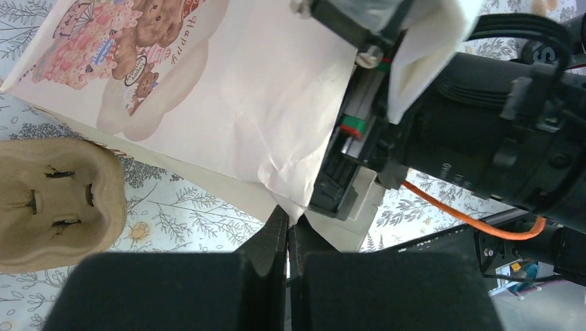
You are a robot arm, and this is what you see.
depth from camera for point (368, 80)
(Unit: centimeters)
roughly 11 cm
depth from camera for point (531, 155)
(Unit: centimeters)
roughly 11 cm
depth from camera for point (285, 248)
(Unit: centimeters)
roughly 9 cm
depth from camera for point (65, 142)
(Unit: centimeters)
roughly 24 cm
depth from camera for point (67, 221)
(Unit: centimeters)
roughly 28 cm
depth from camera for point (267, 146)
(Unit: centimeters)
roughly 12 cm
